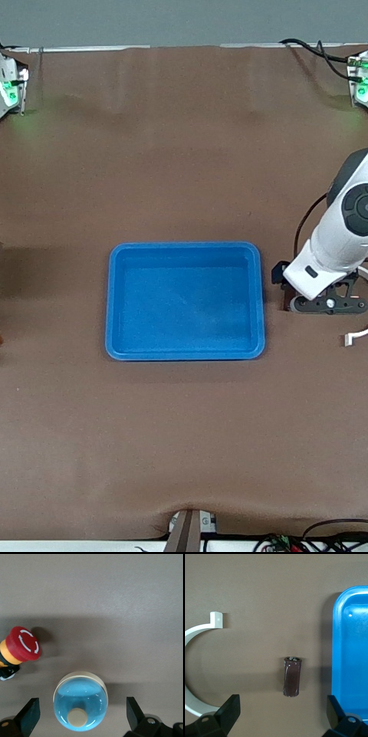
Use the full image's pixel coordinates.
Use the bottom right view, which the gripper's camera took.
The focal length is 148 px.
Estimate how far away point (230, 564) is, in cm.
23.1
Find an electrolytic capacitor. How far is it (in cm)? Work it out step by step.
Pixel: (292, 676)
Endpoints: (291, 696), (293, 657)
Span in the image = √((293 - 291)² + (696 - 657)²) = 39 px
Real span ≈ 6.6 cm
Distance = focal length · real span / span in the image = 148 · 6.6 / 39 = 25.0 cm
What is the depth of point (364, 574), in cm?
23.7
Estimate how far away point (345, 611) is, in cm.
24.5
